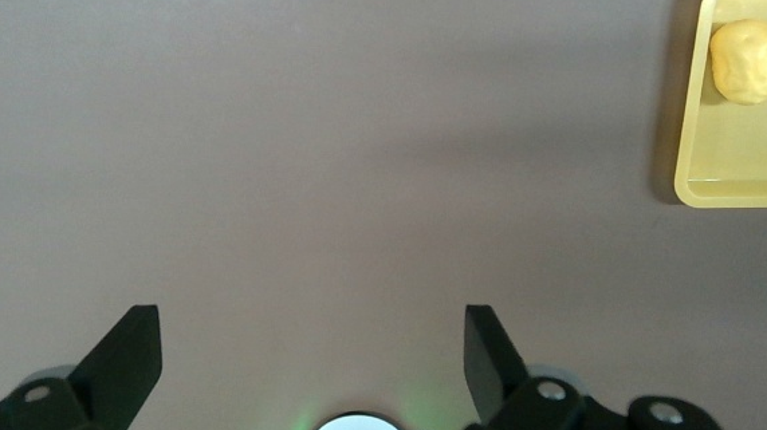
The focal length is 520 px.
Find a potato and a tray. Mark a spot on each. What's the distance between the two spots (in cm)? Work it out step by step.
Potato: at (740, 59), depth ≈ 53.7 cm
Tray: at (715, 181), depth ≈ 61.0 cm
Offset across the image ≈ 13.5 cm
Depth offset = 61.0 - 53.7 = 7.3 cm
Distance = sqrt(offset across the image^2 + depth offset^2) = sqrt(13.5^2 + 7.3^2) = 15.3 cm
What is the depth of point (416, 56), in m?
0.578
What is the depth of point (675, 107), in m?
0.587
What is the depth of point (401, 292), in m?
0.651
